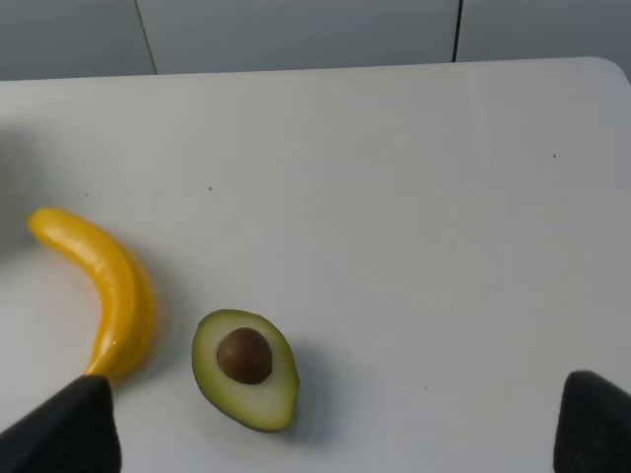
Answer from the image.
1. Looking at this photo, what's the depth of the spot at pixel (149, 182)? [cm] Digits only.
52.7
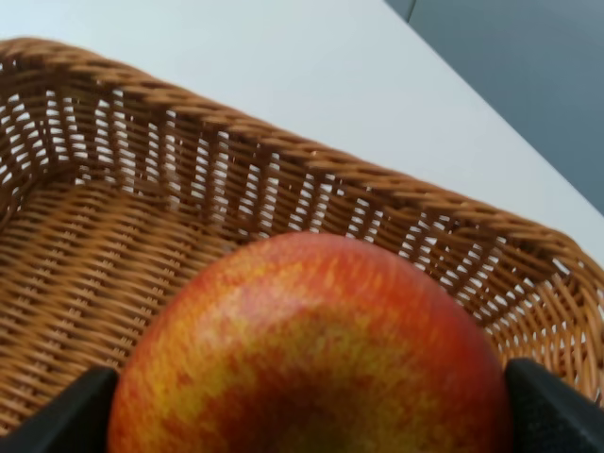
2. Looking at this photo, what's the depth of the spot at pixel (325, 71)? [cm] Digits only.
39.7
